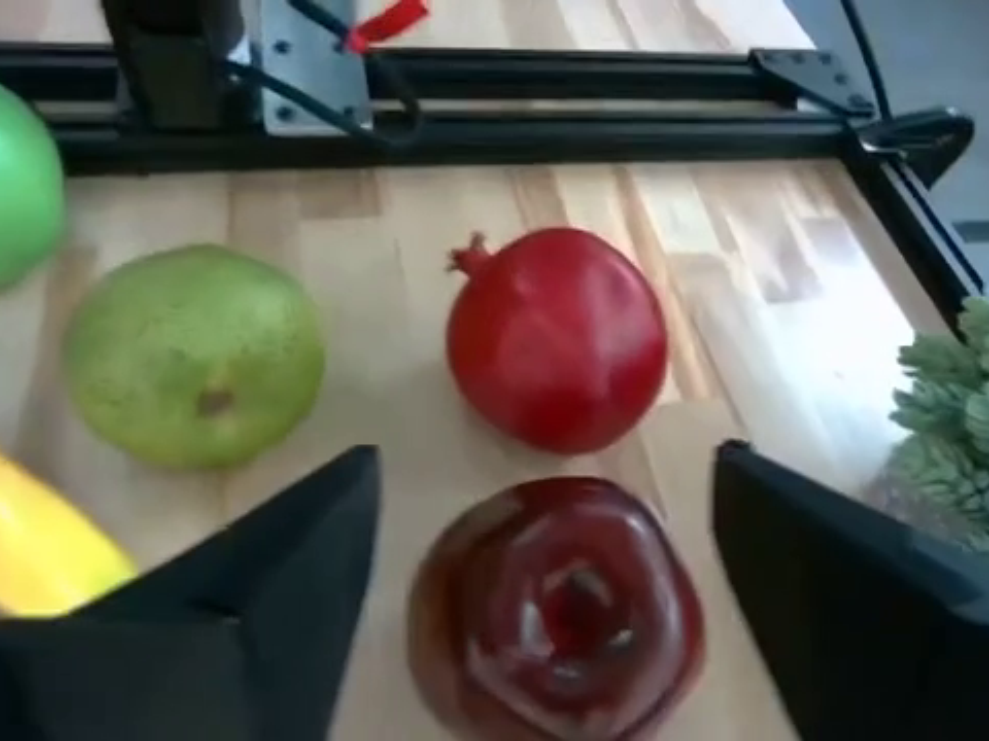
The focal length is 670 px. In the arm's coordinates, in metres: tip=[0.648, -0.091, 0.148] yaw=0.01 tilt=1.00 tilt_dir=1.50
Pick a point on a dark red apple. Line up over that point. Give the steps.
Dark red apple: pixel (553, 597)
Where the gripper would land: (512, 585)
Gap right in the image: about 0.010 m
Gap up in the image: about -0.002 m
Image right, in the arm's axes = (cos(yaw), sin(yaw)) = (cos(0.01), sin(0.01)) = (1.000, 0.010)
Image up, in the arm's axes = (-sin(yaw), cos(yaw)) = (-0.010, 1.000)
Move = gap right * image right + gap up * image up = 0.010 * (1.000, 0.010) + (-0.002) * (-0.010, 1.000) = (0.010, -0.002) m
Target = tip + move = (0.648, -0.091) + (0.010, -0.002) = (0.658, -0.093) m
Length of the move = sqrt(0.010^2 + (-0.002)^2) = 0.010 m
Lined up to begin with (within 0.02 m)? 0.010 < 0.02, so yes
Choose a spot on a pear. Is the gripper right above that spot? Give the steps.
Pear: pixel (192, 342)
Where the gripper would land: (512, 585)
Gap right in the image: about -0.092 m
Gap up in the image: about 0.072 m
Image right, in the arm's axes = (cos(yaw), sin(yaw)) = (cos(0.01), sin(0.01)) = (1.000, 0.010)
Image up, in the arm's axes = (-sin(yaw), cos(yaw)) = (-0.010, 1.000)
Move = gap right * image right + gap up * image up = -0.092 * (1.000, 0.010) + 0.072 * (-0.010, 1.000) = (-0.093, 0.071) m
Target = tip + move = (0.648, -0.091) + (-0.093, 0.071) = (0.555, -0.020) m
Length of the move = sqrt((-0.093)^2 + 0.071^2) = 0.117 m
Lined up (within 0.02 m)? 0.117 >= 0.02, so no
